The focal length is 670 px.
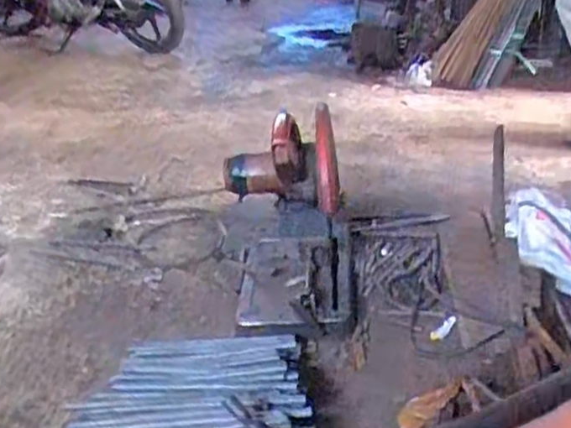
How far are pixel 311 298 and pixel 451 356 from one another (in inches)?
12.02

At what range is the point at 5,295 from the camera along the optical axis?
5.681ft

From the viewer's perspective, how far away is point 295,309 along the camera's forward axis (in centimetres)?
139.7

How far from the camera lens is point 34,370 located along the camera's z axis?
1458 mm

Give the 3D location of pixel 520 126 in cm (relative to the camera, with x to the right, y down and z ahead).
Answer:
(81.4, -30.4, 231.2)

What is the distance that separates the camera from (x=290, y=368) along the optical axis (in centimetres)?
125.7

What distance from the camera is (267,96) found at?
2597 millimetres

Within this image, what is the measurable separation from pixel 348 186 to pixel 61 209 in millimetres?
921

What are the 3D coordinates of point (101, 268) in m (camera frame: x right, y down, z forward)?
(-0.491, 0.144, 1.788)

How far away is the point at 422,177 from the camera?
2.10 metres

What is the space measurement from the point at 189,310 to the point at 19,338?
0.39 m

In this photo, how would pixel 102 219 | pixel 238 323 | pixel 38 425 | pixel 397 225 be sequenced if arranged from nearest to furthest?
pixel 38 425
pixel 238 323
pixel 397 225
pixel 102 219

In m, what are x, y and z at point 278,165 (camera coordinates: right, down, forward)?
(-0.014, -0.097, 1.345)

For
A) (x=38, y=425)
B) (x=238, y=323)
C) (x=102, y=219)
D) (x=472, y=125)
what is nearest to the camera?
(x=38, y=425)

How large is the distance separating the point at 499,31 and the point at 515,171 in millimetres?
691

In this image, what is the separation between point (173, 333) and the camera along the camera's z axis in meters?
1.49

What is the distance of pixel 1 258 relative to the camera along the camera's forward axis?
1920mm

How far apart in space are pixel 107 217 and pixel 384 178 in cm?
86.6

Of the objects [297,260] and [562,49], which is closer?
[297,260]

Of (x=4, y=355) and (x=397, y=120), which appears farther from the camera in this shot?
(x=397, y=120)

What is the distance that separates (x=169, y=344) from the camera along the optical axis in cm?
142.0

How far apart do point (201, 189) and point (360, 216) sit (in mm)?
513

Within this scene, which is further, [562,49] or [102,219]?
[562,49]
